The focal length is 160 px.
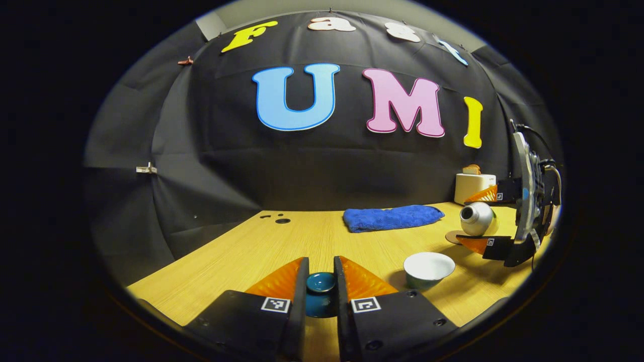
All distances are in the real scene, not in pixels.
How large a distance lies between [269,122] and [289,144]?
120 millimetres

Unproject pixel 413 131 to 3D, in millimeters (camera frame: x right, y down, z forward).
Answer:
(369, -250, 536)

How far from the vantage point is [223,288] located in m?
0.169

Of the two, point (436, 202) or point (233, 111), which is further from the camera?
point (436, 202)

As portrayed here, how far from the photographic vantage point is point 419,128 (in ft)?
1.718

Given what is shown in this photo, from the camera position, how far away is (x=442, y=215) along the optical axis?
1.415ft

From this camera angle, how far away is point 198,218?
0.561 metres

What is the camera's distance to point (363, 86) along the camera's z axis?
1.629 ft

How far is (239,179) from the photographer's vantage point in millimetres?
608

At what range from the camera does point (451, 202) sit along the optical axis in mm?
628

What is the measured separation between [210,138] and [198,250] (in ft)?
1.691

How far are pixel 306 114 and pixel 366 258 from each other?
21.09 inches

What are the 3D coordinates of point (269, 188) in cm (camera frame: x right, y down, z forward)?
(-20.9, 0.8, 62.9)

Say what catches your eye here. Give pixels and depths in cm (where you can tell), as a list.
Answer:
- silver water bottle (480, 219)
- dark blue teacup lid (321, 284): 10.5 cm
- white box-shaped appliance (474, 186)
- open white teacup (428, 266): 18.2 cm
- wooden table (312, 236): 42.2 cm
- round coaster (452, 236): 30.8 cm

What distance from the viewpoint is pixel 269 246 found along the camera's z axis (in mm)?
347

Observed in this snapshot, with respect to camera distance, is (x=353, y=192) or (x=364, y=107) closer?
(x=364, y=107)

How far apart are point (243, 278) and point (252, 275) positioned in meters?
0.018

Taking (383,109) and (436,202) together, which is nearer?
(383,109)
